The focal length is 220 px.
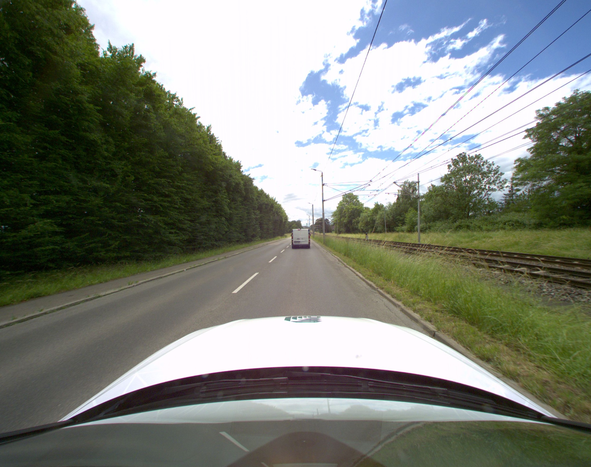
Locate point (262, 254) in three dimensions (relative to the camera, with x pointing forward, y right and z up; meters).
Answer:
(16.32, -2.72, -1.64)

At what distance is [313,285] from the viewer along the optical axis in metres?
6.32

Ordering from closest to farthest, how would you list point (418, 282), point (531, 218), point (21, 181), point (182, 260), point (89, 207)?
1. point (418, 282)
2. point (21, 181)
3. point (89, 207)
4. point (182, 260)
5. point (531, 218)

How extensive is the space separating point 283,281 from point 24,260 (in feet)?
30.3

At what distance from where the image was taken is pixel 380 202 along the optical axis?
69366 millimetres

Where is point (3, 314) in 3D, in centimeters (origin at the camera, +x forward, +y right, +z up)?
(474, -635, -175)

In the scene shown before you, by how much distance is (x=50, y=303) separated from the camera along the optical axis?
5.39 meters

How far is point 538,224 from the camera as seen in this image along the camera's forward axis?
27154 mm

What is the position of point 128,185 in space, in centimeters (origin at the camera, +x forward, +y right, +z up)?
(1166, -903, 240)

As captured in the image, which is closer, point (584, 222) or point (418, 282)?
point (418, 282)

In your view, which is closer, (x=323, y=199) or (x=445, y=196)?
(x=323, y=199)

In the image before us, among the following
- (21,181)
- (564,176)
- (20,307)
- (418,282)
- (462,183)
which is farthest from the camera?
(462,183)

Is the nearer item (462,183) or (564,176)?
(564,176)

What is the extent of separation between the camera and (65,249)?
9319 mm

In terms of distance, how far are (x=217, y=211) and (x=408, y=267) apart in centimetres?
2193

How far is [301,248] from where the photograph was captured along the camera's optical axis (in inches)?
834

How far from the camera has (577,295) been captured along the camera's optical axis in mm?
5033

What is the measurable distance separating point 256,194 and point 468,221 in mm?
36025

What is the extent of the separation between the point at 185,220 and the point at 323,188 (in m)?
15.3

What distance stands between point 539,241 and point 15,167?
2732 centimetres

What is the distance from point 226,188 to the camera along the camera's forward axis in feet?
91.0

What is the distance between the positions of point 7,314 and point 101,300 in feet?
5.04

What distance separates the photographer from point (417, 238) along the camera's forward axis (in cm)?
3163
